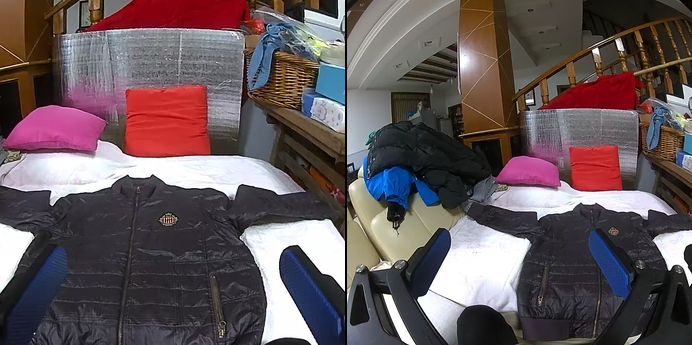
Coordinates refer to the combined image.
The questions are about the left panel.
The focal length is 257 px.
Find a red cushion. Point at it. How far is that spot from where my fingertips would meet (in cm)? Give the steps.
Where the fingertips would meet: at (172, 240), depth ≈ 12.9 cm
Red cushion: at (166, 120), depth ≈ 119.0 cm
Ahead = object depth - fingertip depth = 119.0 - 12.9 = 106.1 cm
Right of the fingertips ≈ -1.9 cm
Down from the fingertips ≈ -27.0 cm
Straight-line distance = sqrt(ahead^2 + right^2 + down^2) = sqrt(106.1^2 + (-1.9)^2 + (-27.0)^2) = 109.5 cm
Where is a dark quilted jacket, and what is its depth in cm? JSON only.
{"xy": [150, 276], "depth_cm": 48.0}
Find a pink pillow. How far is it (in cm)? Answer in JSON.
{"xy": [54, 127], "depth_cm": 89.8}
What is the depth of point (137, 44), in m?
1.162
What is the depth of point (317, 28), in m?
1.135
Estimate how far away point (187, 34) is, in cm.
113.4
